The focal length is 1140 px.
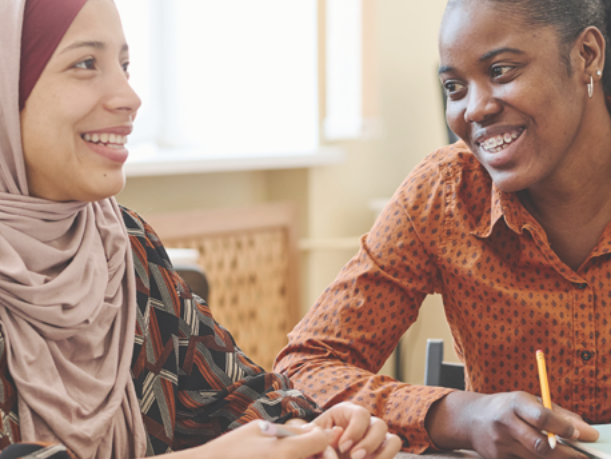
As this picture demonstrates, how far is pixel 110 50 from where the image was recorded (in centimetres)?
133

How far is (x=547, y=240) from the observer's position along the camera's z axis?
1.53 metres

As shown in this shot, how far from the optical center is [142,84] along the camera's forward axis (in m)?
3.75

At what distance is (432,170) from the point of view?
5.41ft

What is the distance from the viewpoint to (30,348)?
4.09ft

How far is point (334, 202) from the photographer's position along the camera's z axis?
4066 millimetres

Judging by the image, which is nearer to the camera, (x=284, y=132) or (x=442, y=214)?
(x=442, y=214)

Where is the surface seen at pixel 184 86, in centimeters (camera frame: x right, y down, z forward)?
(-40, -47, 385)

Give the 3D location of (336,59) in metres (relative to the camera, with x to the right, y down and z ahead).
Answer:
(0.11, -0.58, 3.95)

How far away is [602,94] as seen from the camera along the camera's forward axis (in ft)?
5.21

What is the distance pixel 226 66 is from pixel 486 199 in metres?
2.41

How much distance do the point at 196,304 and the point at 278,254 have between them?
239 centimetres

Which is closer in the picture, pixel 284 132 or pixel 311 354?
pixel 311 354

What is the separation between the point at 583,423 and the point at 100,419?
1.76 feet

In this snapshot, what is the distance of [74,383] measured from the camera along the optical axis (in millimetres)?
1289

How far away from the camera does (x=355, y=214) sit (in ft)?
13.8

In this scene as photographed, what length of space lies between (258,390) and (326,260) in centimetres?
261

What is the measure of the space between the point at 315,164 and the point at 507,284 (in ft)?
7.73

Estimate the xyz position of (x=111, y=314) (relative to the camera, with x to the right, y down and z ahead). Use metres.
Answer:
(-0.23, 0.10, 1.35)

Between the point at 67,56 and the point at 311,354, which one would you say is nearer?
the point at 67,56

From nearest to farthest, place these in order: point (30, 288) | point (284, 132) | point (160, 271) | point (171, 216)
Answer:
point (30, 288) → point (160, 271) → point (171, 216) → point (284, 132)

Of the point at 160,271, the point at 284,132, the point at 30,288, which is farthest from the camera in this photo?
the point at 284,132

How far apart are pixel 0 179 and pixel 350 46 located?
108 inches
